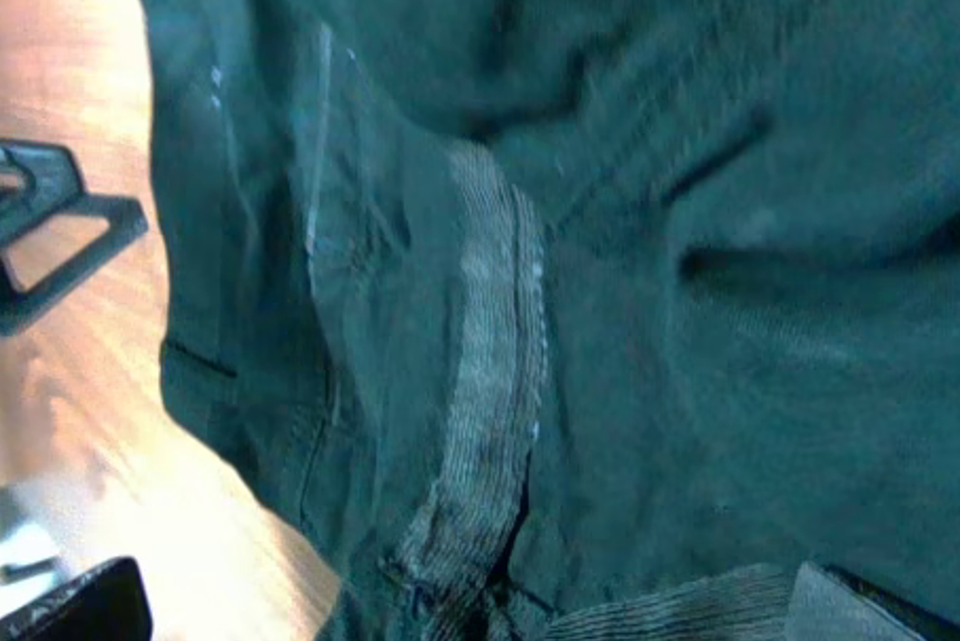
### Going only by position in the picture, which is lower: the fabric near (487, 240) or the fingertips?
the fingertips

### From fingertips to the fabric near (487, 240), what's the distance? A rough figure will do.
3 in

